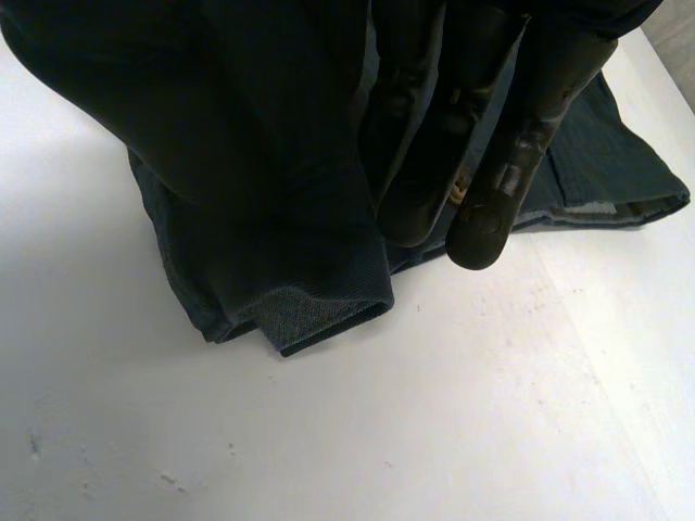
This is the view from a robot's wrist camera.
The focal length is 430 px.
(1) How far from the surface at (215, 401) is the surface at (665, 226)? Reply in plain English.
Solution: About 373mm, straight-line.
(2) How far from the surface at (628, 269) is the surface at (133, 395)? Reply in plain English.
Solution: About 293mm, straight-line.
(3) How far from the surface at (539, 358) is the surface at (545, 236)? Reply in plain English.
Solution: About 77mm, straight-line.
(4) does the surface at (133, 395) exceed 80mm in distance from the camera
Return a boolean.
Solution: true
(5) How far does the camera sit from the surface at (545, 236)? Reply in plain English.
Solution: Maybe 244mm.
(6) distance from camera to the surface at (539, 358)? Reply in plain English.
Solution: Maybe 201mm.
(7) Depth of the surface at (597, 442) from the viewer? Reply in plain English.
Solution: Its depth is about 201mm.
